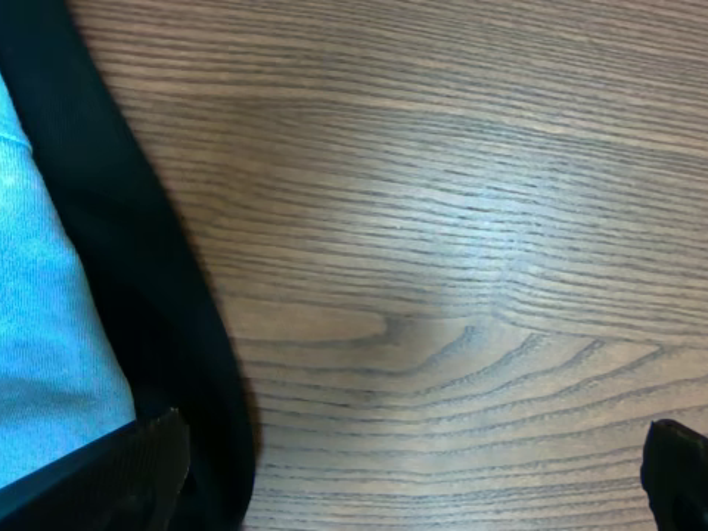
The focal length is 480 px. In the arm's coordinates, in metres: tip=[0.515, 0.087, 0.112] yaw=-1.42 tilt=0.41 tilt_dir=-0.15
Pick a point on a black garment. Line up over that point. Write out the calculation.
Black garment: at (160, 317)
Where the gripper would land: (383, 327)
Gap right in the picture ≈ -0.088 m
Gap up in the picture ≈ 0.007 m
Picture right, in the arm's axes = (cos(yaw), sin(yaw)) = (cos(-1.42), sin(-1.42)) = (0.150, -0.989)
Picture up, in the arm's axes = (-sin(yaw), cos(yaw)) = (0.989, 0.150)
Move = gap right × picture right + gap up × picture up = -0.088 × (0.150, -0.989) + 0.007 × (0.989, 0.150) = (-0.006, 0.088) m
Target = tip + move = (0.515, 0.087) + (-0.006, 0.088) = (0.509, 0.175) m
Length of the move = √((-0.006)² + 0.088²) = 0.088 m
Lined up before moving (within 0.02 m)? 0.088 ≥ 0.02, so no
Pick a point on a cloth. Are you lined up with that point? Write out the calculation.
Cloth: at (39, 397)
Where the gripper would land: (383, 327)
Gap right in the picture ≈ -0.118 m
Gap up in the picture ≈ -0.015 m
Picture right, in the arm's axes = (cos(yaw), sin(yaw)) = (cos(-1.42), sin(-1.42)) = (0.150, -0.989)
Picture up, in the arm's axes = (-sin(yaw), cos(yaw)) = (0.989, 0.150)
Move = gap right × picture right + gap up × picture up = -0.118 × (0.150, -0.989) + (-0.015) × (0.989, 0.150) = (-0.033, 0.114) m
Target = tip + move = (0.515, 0.087) + (-0.033, 0.114) = (0.482, 0.201) m
Length of the move = √((-0.033)² + 0.114²) = 0.119 m
Lined up (within 0.02 m)? 0.119 ≥ 0.02, so no
